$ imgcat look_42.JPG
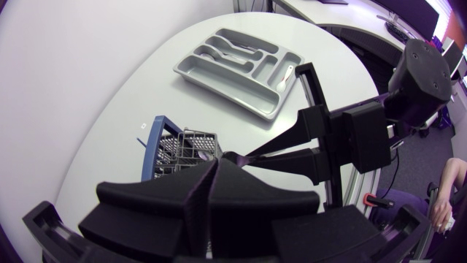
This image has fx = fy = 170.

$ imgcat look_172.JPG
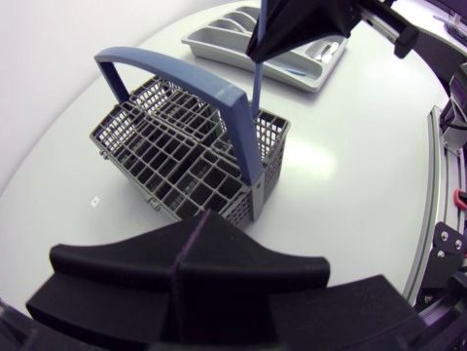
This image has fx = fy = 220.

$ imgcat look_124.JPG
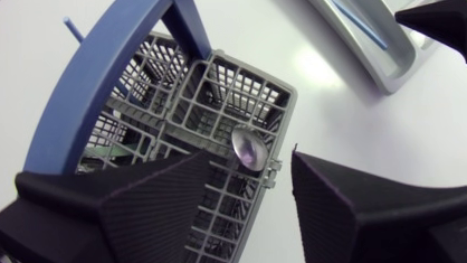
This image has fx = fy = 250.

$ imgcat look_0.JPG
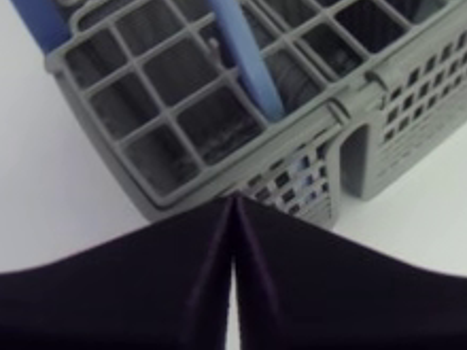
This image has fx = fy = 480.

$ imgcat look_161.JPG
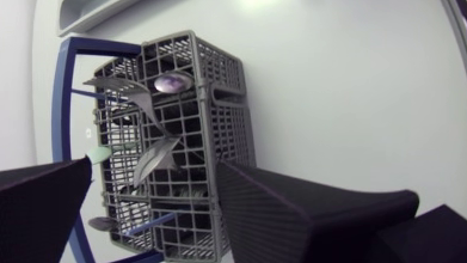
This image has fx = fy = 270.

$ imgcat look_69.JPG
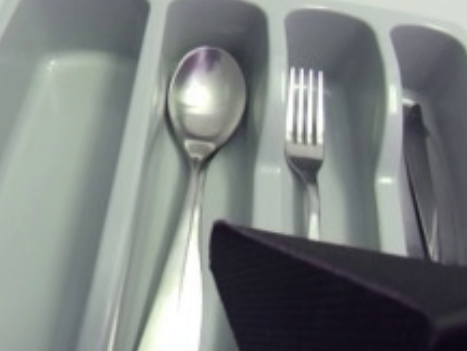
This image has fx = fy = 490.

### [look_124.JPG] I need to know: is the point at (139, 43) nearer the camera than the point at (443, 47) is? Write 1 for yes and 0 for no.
1

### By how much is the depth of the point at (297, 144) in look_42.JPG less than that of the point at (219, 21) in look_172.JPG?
0.371 meters

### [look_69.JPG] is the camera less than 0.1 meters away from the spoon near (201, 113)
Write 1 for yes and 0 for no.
0

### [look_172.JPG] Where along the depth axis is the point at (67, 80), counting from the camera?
0.472 meters

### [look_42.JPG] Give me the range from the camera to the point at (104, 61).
0.497 meters

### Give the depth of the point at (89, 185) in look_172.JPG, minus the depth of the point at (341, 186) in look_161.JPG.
0.061 meters

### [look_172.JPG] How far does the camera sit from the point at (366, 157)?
0.322 meters

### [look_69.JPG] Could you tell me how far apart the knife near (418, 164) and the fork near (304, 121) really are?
0.077 meters

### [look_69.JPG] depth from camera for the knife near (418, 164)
0.283 meters

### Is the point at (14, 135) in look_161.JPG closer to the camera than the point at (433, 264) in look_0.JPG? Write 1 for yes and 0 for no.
0

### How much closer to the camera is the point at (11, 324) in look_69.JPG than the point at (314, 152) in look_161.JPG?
0.107 meters

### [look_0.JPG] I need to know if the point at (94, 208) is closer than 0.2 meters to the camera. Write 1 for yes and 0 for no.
0

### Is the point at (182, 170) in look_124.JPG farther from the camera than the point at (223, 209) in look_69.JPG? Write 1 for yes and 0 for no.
0

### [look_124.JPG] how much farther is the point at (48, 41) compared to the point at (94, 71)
0.231 meters

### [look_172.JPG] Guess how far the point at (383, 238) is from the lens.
0.257 meters

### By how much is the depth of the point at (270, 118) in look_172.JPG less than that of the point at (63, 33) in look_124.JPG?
0.065 meters

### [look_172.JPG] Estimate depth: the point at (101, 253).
0.040 meters

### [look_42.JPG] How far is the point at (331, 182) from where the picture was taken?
0.135 meters

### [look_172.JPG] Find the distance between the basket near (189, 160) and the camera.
0.222 meters

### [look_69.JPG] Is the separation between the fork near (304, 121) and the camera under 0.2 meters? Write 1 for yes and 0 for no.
0

